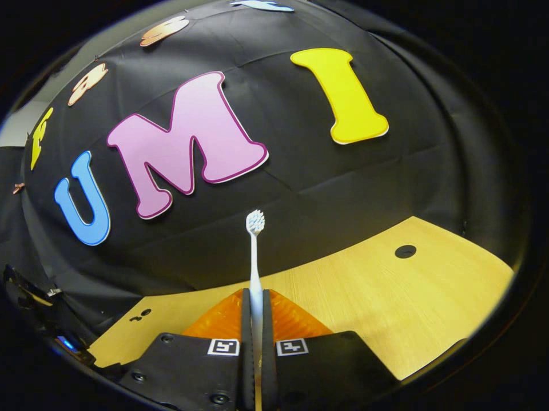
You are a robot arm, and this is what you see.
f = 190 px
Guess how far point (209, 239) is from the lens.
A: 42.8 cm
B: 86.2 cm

A: 42.8 cm

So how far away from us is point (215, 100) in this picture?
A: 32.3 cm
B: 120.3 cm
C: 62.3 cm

A: 32.3 cm

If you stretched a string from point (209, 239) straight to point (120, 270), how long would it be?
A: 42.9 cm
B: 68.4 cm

A: 42.9 cm

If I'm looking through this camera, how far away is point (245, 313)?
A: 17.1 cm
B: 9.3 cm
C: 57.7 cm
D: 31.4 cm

B: 9.3 cm

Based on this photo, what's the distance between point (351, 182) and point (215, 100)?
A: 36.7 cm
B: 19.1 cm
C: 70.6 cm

A: 36.7 cm

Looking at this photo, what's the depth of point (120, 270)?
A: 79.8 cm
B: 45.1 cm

B: 45.1 cm

